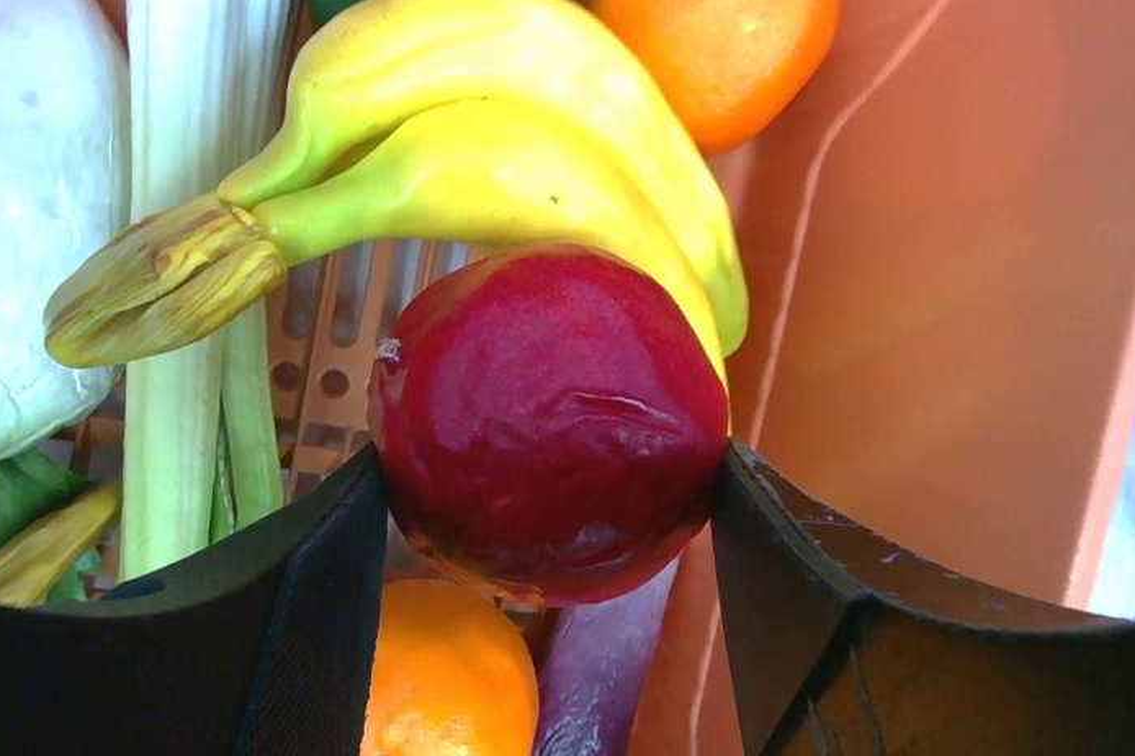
With the gripper fingers opening to 8.4cm, is the red fruit near [548, 405] narrow enough to fit between them? Yep
Considering the location of the red fruit near [548, 405], what displacement along the camera's left/right, up/down and forward/back would the green leaf near [4, 493] need to reach it? Right by 15.0cm / up by 2.9cm / back by 7.8cm
